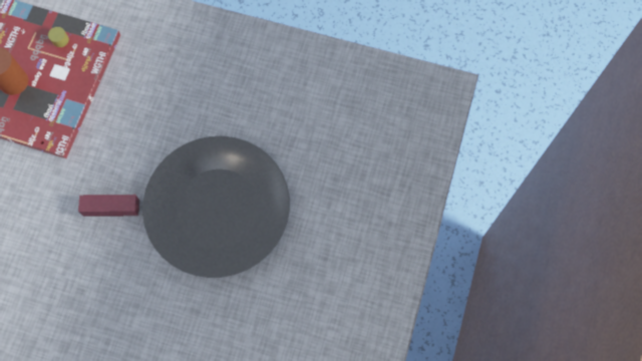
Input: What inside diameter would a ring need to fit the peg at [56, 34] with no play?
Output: 2.0 cm
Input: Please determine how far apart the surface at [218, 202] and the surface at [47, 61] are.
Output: 28.1 cm
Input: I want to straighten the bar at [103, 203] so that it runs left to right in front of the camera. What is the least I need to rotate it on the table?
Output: 0°
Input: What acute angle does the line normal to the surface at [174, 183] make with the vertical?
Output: 23°
